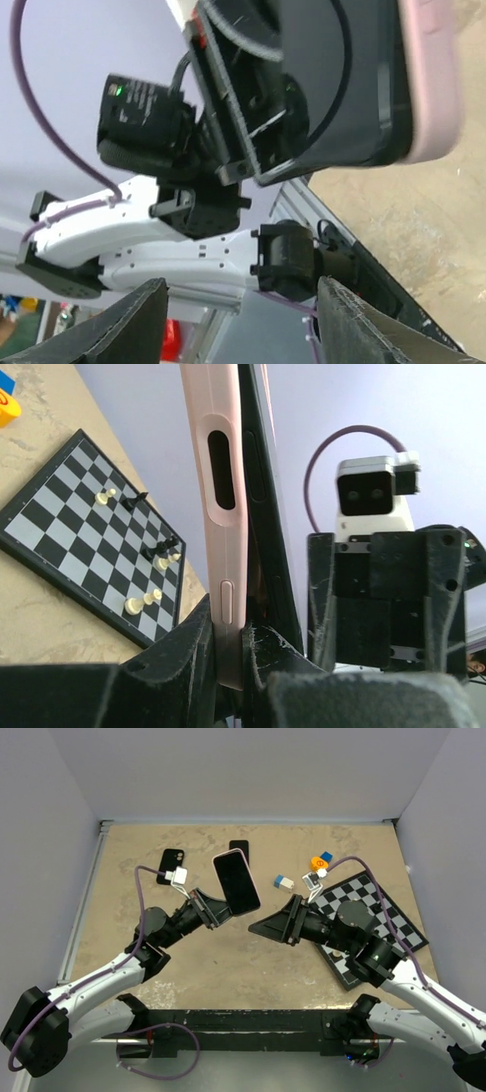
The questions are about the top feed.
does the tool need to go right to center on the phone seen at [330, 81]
Yes.
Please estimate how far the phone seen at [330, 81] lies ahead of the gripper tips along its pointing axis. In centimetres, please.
4.7 cm.
